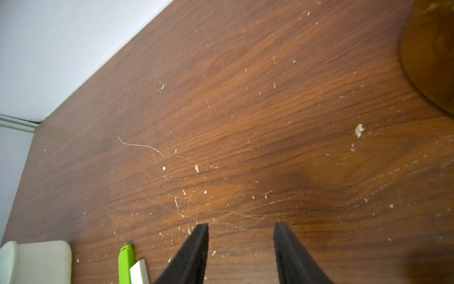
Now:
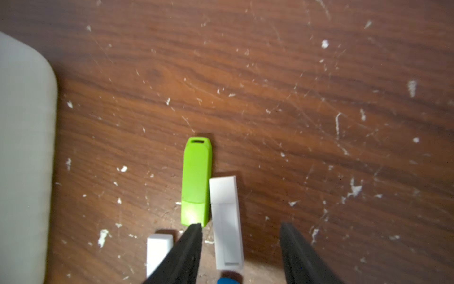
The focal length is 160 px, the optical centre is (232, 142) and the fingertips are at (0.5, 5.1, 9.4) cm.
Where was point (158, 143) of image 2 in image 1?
[112, 260]
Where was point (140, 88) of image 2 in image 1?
[103, 233]
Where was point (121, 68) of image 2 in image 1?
[96, 226]
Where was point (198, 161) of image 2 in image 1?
[123, 261]
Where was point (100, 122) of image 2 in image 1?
[89, 263]
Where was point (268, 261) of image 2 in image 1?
out of view
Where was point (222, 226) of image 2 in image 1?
out of view
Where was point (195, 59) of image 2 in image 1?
[122, 204]
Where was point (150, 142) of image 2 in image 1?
[109, 261]
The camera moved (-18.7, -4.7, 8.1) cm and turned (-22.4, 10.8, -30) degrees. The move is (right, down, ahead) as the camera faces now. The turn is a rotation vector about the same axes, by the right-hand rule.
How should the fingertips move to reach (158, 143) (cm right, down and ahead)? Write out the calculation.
Same point in image 1: (112, 260)
Lens distortion: small
Without the rotation = (112, 260) rotated by (22.4, -10.8, 30) degrees = (45, 115)
Disparity in x = 45 - 158 = -113 px
Pixels from centre = 45 - 232 = -187 px
Depth = (focal length · move right - pixels from centre · move ahead) / disparity = (160 · (-18.7) - (-187) · 8.1) / (-113) = (-2992 - (-1514.7)) / (-113) = -1477.3 / (-113) = 13.1 cm
Right of the camera = (x - centre x) · depth / focal length = (158 - 232) · 13.1 / 160 = -6.1 cm
Down from the camera = (y - centre y) · depth / focal length = (143 - 142) · 13.1 / 160 = 0.1 cm
Offset = (right, down, depth) - fingertips = (-6.1, 0.1, 13.1) - (0.5, 5.1, 9.4) = (-6.6, -5.0, 3.7) cm
If I closed now, would that point be between the fingertips? no
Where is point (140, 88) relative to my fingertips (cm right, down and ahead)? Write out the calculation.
Same point in image 1: (103, 233)
Lens distortion: small
Without the rotation = (103, 233) rotated by (22.4, -10.8, 30) degrees = (37, 83)
Disparity in x = 37 - 140 = -103 px
Pixels from centre = 37 - 232 = -195 px
Depth = (focal length · move right - pixels from centre · move ahead) / disparity = (160 · (-18.7) - (-195) · 8.1) / (-103) = (-2992 - (-1579.5)) / (-103) = -1412.5 / (-103) = 13.7 cm
Right of the camera ≈ -8.0 cm
Down from the camera ≈ -4.3 cm
Offset = (right, down, depth) - fingertips = (-8.0, -4.3, 13.7) - (0.5, 5.1, 9.4) = (-8.5, -9.4, 4.3) cm
If I closed now, would that point be between the fingertips? no
